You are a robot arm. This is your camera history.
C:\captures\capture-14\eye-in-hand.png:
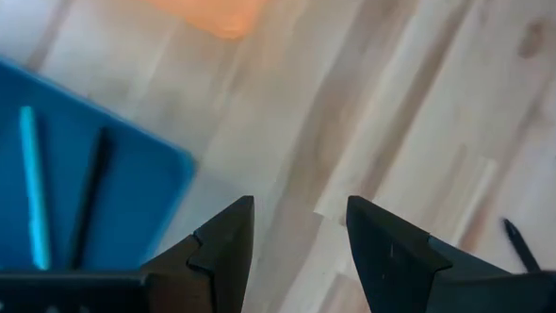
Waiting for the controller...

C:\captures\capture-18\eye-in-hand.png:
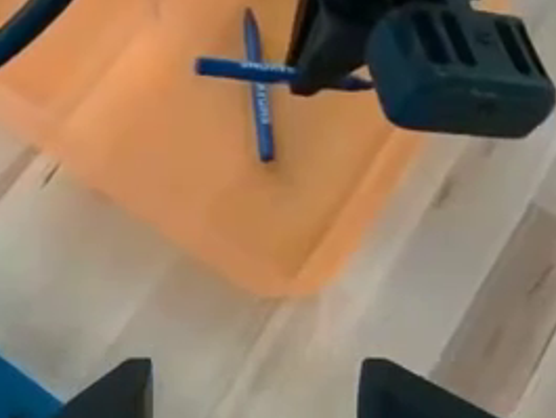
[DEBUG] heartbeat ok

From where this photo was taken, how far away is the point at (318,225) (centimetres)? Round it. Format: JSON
{"answer_cm": 35}
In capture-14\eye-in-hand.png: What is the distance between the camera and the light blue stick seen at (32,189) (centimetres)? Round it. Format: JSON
{"answer_cm": 26}
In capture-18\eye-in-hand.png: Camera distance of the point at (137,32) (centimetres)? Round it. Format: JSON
{"answer_cm": 37}
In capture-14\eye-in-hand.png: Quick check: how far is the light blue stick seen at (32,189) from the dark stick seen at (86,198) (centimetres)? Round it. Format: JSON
{"answer_cm": 5}
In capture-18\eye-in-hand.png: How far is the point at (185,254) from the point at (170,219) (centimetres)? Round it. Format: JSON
{"answer_cm": 2}
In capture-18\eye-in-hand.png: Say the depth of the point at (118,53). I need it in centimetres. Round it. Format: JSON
{"answer_cm": 37}
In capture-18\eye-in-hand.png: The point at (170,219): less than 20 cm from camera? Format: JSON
{"answer": false}
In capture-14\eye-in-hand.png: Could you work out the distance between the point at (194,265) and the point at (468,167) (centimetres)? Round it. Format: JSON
{"answer_cm": 29}
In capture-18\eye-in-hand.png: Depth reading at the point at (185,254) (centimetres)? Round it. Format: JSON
{"answer_cm": 34}
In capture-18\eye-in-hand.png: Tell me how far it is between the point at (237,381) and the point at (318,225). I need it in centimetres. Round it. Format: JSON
{"answer_cm": 9}
